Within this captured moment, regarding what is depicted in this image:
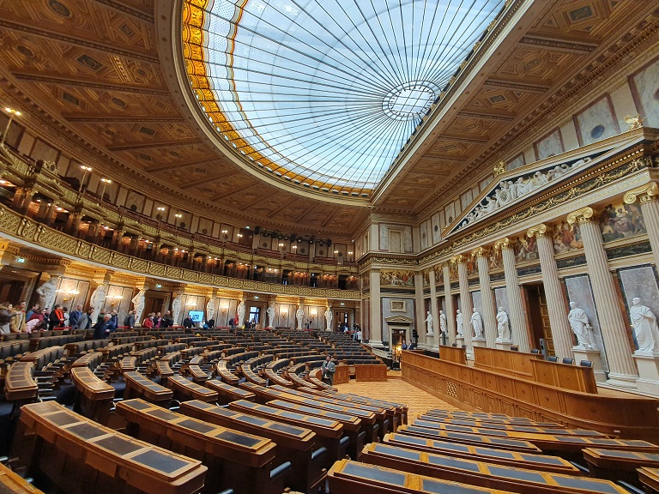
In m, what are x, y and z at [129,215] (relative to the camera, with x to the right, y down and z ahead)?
(-12.50, -1.95, 17.70)

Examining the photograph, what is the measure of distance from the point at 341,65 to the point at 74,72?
11366mm

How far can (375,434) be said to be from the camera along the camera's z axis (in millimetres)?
3575

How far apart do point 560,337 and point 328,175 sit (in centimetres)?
1764

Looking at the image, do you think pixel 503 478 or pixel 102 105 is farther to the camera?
pixel 102 105

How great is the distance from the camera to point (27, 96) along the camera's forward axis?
1222 centimetres

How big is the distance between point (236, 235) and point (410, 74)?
18.9 metres

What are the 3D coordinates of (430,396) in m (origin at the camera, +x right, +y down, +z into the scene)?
(3.76, 5.60, 10.69)

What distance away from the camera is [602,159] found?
9.49 meters

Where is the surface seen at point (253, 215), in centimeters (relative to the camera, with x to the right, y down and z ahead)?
(-710, -290, 2645)

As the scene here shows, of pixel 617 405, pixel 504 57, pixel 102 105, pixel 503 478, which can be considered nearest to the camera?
pixel 503 478

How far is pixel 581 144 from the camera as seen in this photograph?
11.6m

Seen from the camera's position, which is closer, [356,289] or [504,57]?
[504,57]

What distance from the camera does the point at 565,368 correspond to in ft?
22.3

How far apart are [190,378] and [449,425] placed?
4.28 metres

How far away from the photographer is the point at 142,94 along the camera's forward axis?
507 inches

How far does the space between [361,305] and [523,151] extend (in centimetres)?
1656

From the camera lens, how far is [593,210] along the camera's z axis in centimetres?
987

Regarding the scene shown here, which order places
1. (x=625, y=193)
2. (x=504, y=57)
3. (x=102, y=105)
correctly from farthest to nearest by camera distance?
(x=102, y=105) > (x=504, y=57) > (x=625, y=193)

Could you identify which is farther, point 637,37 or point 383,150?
point 383,150

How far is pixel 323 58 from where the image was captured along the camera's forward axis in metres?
13.2

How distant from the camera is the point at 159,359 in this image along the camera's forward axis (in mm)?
6235

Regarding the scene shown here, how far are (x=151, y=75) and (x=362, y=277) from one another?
2033 centimetres
